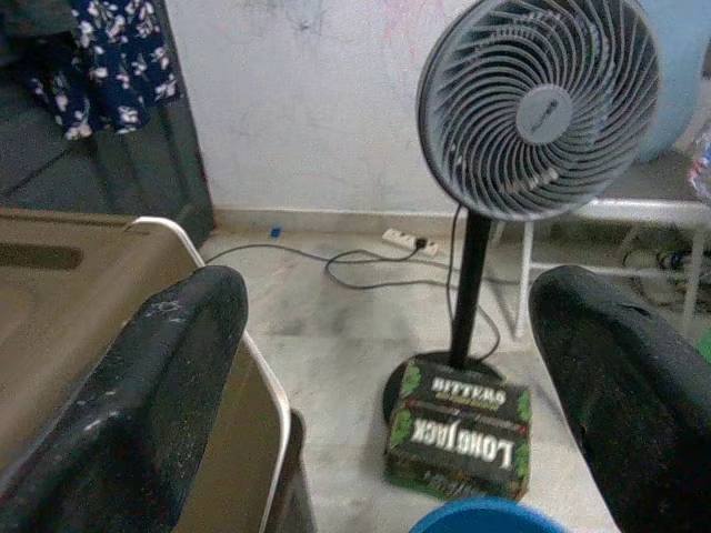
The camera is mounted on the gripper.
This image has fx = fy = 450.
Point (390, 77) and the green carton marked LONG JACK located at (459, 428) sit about 34.5 in from each other.
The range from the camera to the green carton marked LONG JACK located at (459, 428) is 29.9 in.
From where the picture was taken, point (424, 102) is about 18.8 in away.
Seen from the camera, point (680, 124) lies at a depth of 39.6 in.
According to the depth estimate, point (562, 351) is 3.4 in from the camera.
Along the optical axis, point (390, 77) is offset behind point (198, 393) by 43.2 in.
